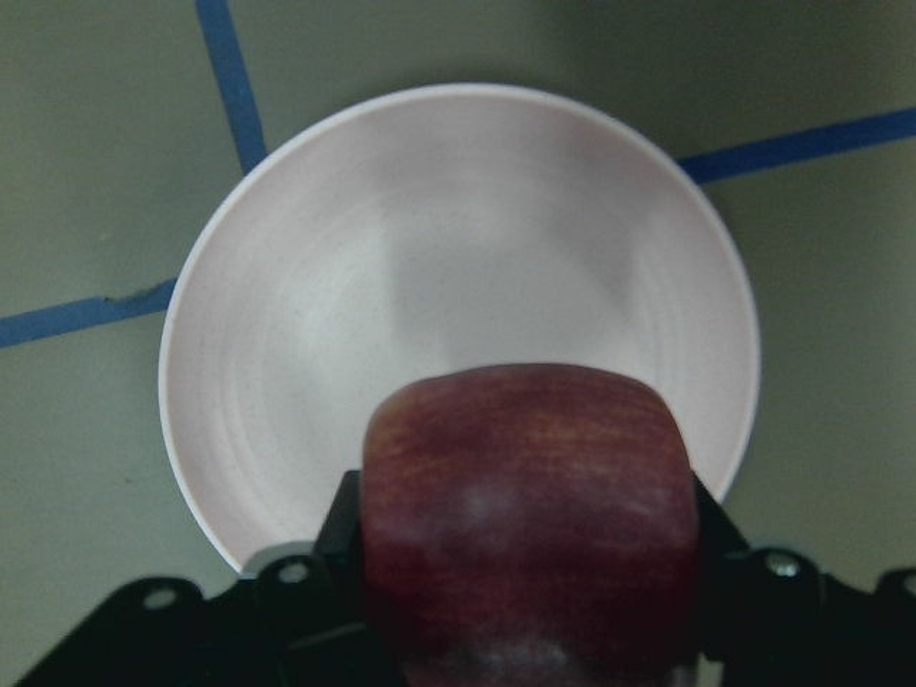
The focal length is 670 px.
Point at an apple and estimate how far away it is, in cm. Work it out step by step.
Position in the image: (530, 518)
Opposite edges: (361, 525), (697, 525)
Span in pixels = 697 - 361 = 336 px
Real span ≈ 6.1 cm
Depth = focal length × real span / span in pixels = 670 × 6.1 / 336 = 12.2 cm
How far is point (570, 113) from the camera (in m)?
0.20
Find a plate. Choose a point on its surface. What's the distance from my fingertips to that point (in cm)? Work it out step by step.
Where the fingertips would meet: at (517, 503), depth ≈ 15.9 cm
Plate: at (450, 228), depth ≈ 22.5 cm
Forward = object depth - fingertip depth = 22.5 - 15.9 = 6.6 cm
Right of the fingertips ≈ -1.8 cm
Down from the fingertips ≈ -7.6 cm
Straight-line distance = √(forward² + right² + down²) = √(6.6² + (-1.8)² + (-7.6)²) = 10.2 cm
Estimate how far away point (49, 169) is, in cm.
21.3
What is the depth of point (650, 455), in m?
0.12
